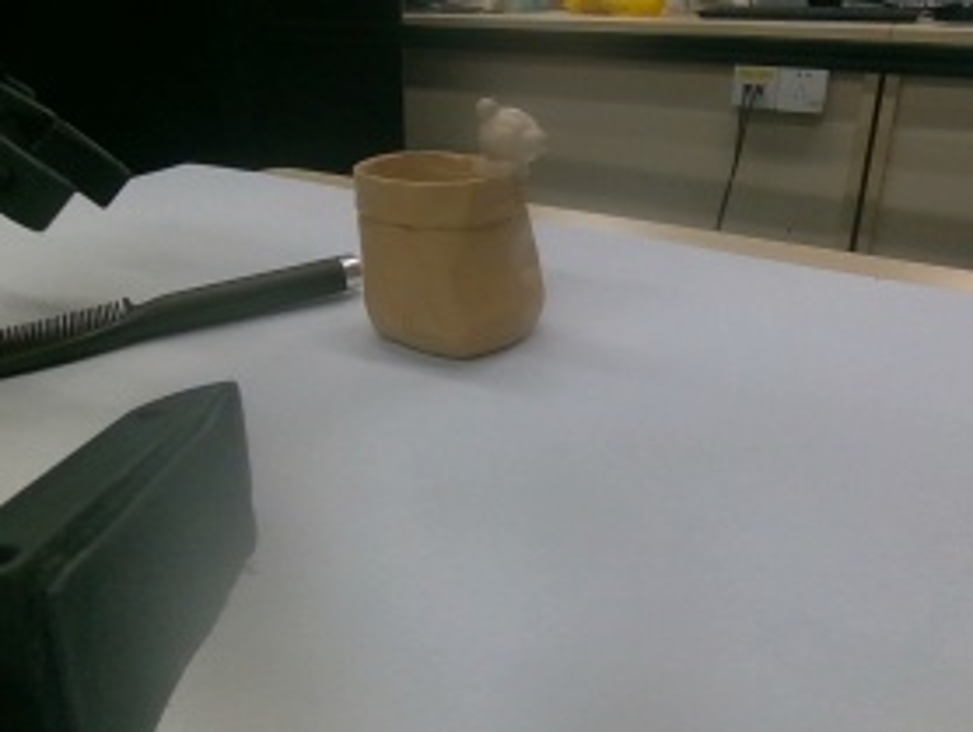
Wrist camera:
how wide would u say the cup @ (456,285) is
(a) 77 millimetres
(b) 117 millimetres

(a) 77 millimetres

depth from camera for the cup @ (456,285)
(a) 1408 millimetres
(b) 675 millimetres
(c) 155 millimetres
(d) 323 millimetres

(d) 323 millimetres

